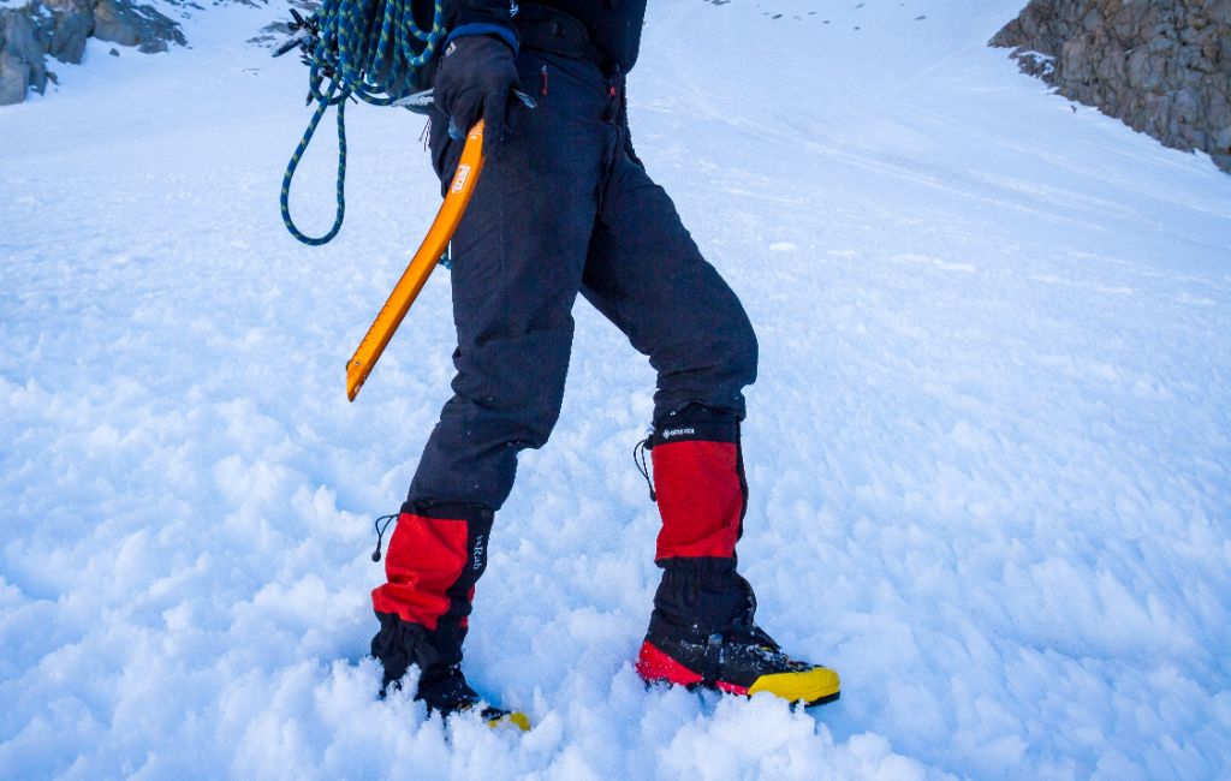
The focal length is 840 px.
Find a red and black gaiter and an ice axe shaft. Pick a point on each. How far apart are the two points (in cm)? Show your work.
Red and black gaiter: at (429, 585), depth: about 121.1 cm
Ice axe shaft: at (417, 264), depth: about 128.7 cm
Difference in the image plane: about 47.4 cm
Depth difference = 128.7 - 121.1 = 7.6 cm
Total distance = sqrt(difference in the image plane^2 + depth difference^2) = sqrt(47.4^2 + 7.6^2) = 48.0 cm
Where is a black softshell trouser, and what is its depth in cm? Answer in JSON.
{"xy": [541, 273], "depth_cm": 125.6}
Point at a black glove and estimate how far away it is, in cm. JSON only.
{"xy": [477, 87], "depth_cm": 119.2}
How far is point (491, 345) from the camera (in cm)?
124.1
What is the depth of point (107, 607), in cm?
129.0
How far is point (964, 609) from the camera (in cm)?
155.7
